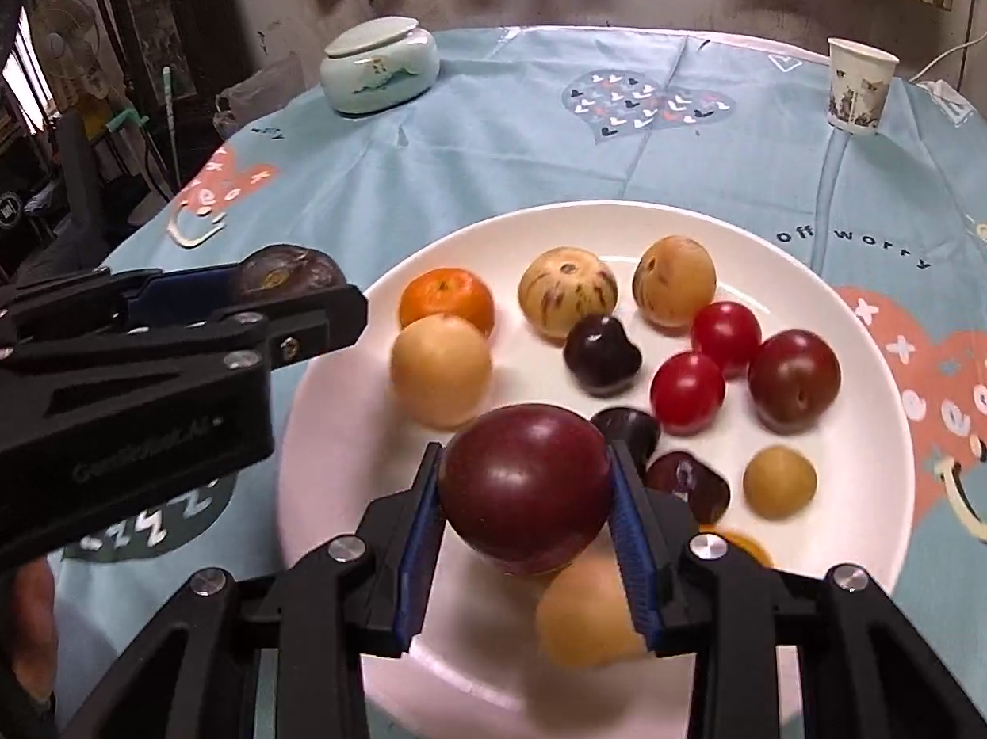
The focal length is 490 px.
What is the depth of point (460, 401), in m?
0.190
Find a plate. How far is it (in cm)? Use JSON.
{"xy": [476, 689], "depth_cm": 13.3}
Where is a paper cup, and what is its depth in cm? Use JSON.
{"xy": [863, 70], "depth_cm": 31.0}
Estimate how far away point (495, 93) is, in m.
0.457
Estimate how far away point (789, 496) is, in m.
0.151
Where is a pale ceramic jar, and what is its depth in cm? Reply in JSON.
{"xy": [379, 63], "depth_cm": 42.9}
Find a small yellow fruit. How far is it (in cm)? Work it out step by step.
Pixel: (441, 360)
Edge pixels: (429, 426), (449, 315)
Apparent span = sqrt((449 - 429)**2 + (426 - 315)**2) = 113 px
Real span ~ 4.7 cm
Depth = focal length * real span / apparent span = 490 * 4.7 / 113 = 20.4 cm
